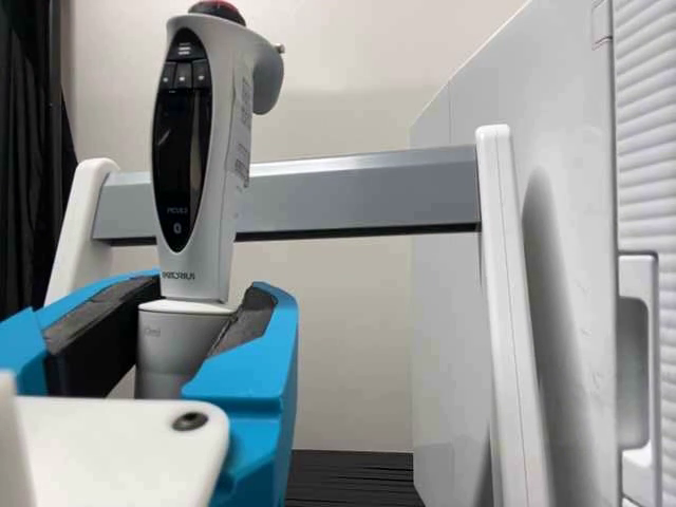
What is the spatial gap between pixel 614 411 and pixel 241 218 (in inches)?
8.96

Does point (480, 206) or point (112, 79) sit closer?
point (480, 206)

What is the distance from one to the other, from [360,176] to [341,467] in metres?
0.567

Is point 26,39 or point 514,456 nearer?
point 514,456

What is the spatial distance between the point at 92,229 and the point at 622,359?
12.55 inches

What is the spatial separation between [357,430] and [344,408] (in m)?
0.043

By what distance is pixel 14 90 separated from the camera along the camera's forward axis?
1.017 metres

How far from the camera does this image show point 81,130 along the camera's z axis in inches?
40.16

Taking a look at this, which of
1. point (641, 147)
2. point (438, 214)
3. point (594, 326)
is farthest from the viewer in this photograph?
point (438, 214)

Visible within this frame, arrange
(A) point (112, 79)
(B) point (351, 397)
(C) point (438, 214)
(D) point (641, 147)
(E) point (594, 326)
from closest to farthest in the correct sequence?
(D) point (641, 147) → (E) point (594, 326) → (C) point (438, 214) → (B) point (351, 397) → (A) point (112, 79)

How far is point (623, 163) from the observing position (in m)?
0.214

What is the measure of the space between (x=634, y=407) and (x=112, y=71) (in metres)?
1.101

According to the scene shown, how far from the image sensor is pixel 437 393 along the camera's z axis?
50.3 cm

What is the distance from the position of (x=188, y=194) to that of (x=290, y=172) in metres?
0.181

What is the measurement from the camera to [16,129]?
1.019 m

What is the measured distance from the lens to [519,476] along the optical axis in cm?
21.8

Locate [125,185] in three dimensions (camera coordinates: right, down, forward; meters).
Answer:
(-0.144, -0.047, 0.315)

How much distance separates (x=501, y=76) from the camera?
33.4 cm

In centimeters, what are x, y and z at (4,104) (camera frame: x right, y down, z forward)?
(-71.0, -32.2, 99.6)

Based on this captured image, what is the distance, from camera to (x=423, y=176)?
27.6 centimetres

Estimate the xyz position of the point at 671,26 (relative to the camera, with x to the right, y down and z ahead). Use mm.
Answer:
(135, -92, 187)

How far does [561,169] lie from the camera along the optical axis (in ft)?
0.862
